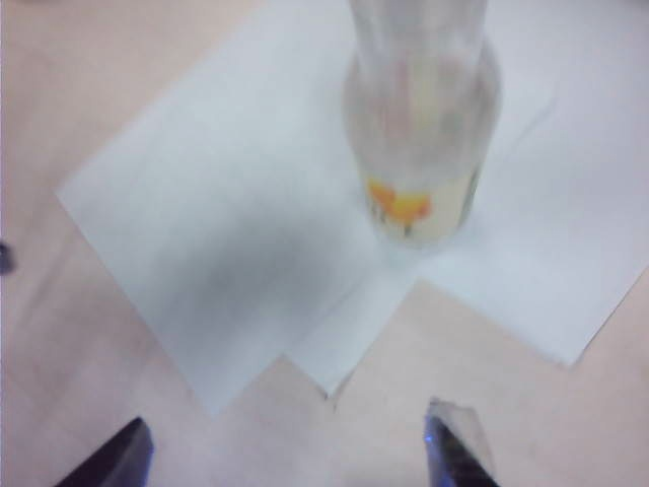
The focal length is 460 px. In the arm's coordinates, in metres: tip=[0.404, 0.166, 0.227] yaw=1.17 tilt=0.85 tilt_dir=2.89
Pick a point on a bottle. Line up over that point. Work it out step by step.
Bottle: pixel (422, 121)
Going straight down, the gripper lands at: (373, 394)
Gap right in the image ≈ 0.030 m
Gap up in the image ≈ 0.098 m
Image right, in the arm's axes = (cos(yaw), sin(yaw)) = (cos(1.17), sin(1.17)) = (0.390, 0.921)
Image up, in the arm's axes = (-sin(yaw), cos(yaw)) = (-0.921, 0.390)
Move = gap right · image right + gap up · image up = 0.030 · (0.390, 0.921) + 0.098 · (-0.921, 0.390) = (-0.079, 0.066) m
Goal = tip + move = (0.404, 0.166) + (-0.079, 0.066) = (0.325, 0.232) m
Distance to move = √((-0.079)² + 0.066²) = 0.103 m
Already lined up (within 0.02 m)? 0.103 ≥ 0.02, so no
